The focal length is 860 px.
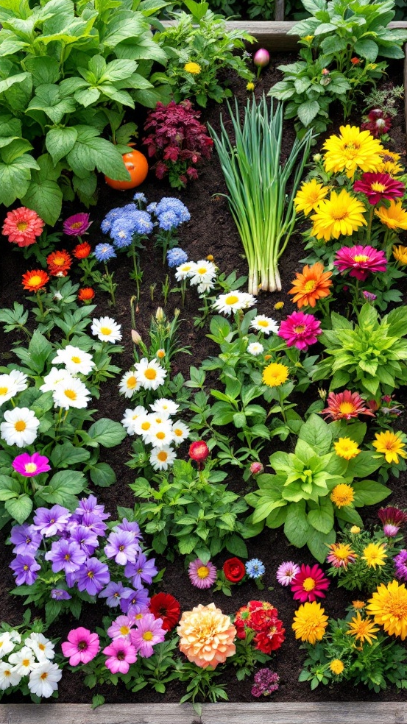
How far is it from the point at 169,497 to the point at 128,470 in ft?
0.79

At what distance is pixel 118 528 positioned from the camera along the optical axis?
245 centimetres

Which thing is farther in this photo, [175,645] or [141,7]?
[141,7]

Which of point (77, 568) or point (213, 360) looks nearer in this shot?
point (77, 568)

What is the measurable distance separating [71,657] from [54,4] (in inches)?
80.7

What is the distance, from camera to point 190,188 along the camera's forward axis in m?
3.17

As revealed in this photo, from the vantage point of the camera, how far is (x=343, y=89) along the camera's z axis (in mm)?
3069

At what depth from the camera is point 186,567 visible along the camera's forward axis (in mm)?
2543

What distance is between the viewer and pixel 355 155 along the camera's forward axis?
277 centimetres

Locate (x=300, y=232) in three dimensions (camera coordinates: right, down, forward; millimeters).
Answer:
(345, -461, 3064)

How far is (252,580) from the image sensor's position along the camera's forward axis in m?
2.53

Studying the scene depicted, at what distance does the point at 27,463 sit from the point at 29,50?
4.52 feet

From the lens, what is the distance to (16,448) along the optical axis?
8.53 feet

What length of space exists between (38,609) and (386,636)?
100 centimetres

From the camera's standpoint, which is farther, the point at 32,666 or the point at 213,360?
the point at 213,360

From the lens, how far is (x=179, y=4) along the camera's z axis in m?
3.67

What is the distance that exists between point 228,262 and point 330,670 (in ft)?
4.59

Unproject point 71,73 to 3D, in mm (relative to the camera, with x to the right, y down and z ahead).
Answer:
(-455, -991, 2961)

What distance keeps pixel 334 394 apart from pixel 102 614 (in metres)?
0.94

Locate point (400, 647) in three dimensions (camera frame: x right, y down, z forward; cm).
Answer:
(55, 79, 238)

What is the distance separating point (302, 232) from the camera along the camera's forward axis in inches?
117
